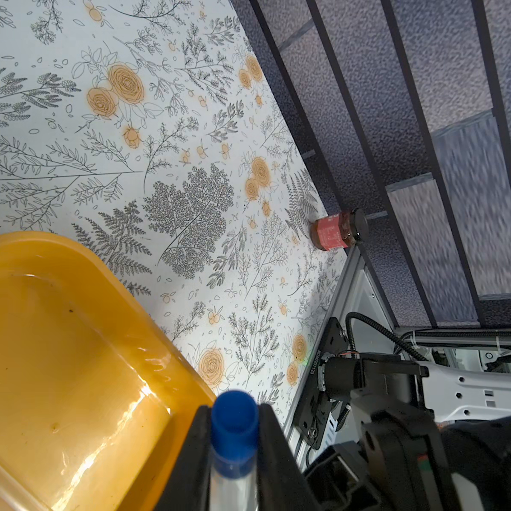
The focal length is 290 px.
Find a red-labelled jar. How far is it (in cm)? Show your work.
Location: (338, 231)
Edges: (333, 215), (344, 247)
Apparent size = √((344 − 333)² + (247 − 215)²) = 34 px
Physical size ≈ 5.4 cm
Depth = focal length × physical size ÷ apparent size = 290 × 5.4 ÷ 34 = 46.1 cm
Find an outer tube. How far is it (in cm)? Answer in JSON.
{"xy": [235, 414], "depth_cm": 8.2}
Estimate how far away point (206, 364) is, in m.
0.32
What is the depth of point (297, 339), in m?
0.45
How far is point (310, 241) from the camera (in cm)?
52.1
